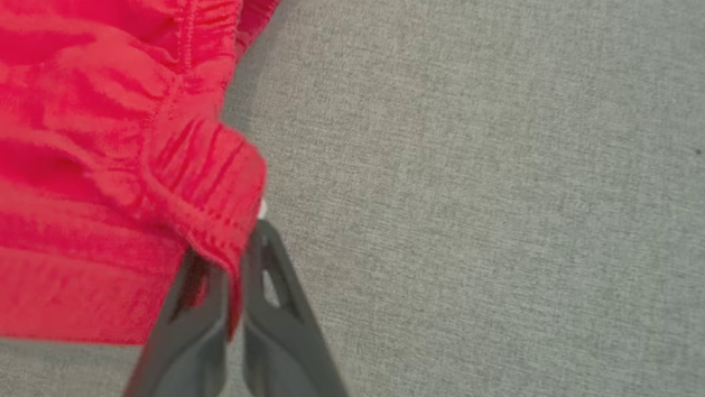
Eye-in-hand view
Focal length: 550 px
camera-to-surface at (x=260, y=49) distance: 22.5cm
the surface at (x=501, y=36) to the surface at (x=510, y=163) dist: 5.5cm
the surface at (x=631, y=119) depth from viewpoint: 25.3cm
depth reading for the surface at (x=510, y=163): 23.8cm
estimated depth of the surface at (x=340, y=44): 23.3cm
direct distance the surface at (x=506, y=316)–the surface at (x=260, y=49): 14.0cm
